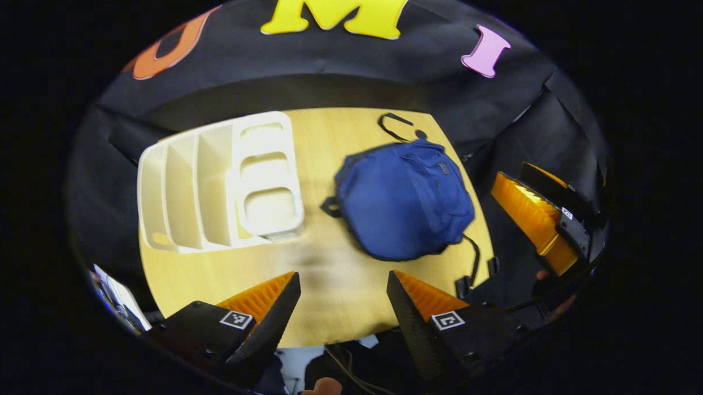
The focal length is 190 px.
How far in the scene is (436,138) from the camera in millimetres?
623

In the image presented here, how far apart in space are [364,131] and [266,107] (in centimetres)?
33.6

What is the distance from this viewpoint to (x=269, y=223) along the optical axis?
26.3 cm

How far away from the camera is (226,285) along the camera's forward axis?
300 mm

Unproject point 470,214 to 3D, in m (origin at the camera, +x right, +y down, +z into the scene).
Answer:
(0.306, 0.049, 0.397)

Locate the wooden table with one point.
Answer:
(327,142)

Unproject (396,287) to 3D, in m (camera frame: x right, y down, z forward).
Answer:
(0.035, 0.078, 0.122)

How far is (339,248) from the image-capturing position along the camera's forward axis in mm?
393

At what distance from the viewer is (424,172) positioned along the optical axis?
391 mm

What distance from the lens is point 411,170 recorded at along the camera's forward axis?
0.392 metres

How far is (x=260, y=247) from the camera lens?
357 millimetres

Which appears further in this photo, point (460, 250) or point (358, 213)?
point (460, 250)

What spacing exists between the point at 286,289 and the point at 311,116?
0.577m

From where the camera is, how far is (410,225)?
1.229 ft

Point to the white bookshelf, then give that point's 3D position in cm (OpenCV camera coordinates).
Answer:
(212,182), at (-33.8, -4.3, 35.3)

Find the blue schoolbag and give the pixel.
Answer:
(406, 201)

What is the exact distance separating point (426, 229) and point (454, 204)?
0.344 ft

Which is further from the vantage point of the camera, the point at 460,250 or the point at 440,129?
the point at 440,129

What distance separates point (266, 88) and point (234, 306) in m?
0.569

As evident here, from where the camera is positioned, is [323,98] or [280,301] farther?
[323,98]
